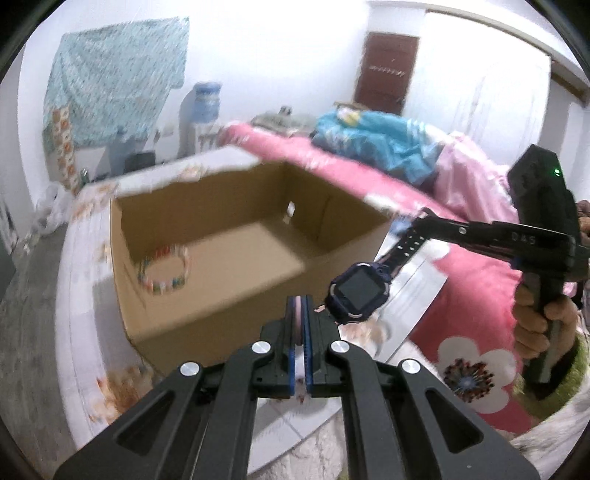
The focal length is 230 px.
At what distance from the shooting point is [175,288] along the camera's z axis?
10.40 inches

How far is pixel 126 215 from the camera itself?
9.78 inches

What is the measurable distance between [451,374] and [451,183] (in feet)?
1.77

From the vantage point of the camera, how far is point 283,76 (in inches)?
74.41

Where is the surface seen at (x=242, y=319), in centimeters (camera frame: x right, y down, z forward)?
(-4.0, 5.2, 16.0)

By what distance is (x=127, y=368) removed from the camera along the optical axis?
16.9 centimetres

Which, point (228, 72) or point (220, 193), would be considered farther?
point (228, 72)

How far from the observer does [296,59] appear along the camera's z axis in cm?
182.2

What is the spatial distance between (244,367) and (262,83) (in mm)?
2482

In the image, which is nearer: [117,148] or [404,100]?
[117,148]

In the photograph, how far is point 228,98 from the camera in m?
1.75

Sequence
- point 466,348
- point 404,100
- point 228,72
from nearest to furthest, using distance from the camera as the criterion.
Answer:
point 466,348, point 228,72, point 404,100

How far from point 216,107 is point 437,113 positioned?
232.5 cm

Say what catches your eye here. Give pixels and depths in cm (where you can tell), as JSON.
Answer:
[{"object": "open cardboard box", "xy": [221, 236], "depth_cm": 36.1}, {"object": "colourful bead bracelet", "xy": [164, 269]}, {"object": "dark blue smartwatch", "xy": [359, 291], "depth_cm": 17.1}, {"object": "pink blanket", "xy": [479, 295], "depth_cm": 31.1}]

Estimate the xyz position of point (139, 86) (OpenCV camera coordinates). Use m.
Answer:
(-1.316, -1.363, 1.178)

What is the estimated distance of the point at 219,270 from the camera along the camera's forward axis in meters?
0.30

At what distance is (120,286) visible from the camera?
0.420ft

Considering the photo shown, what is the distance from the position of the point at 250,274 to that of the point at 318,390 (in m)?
0.25
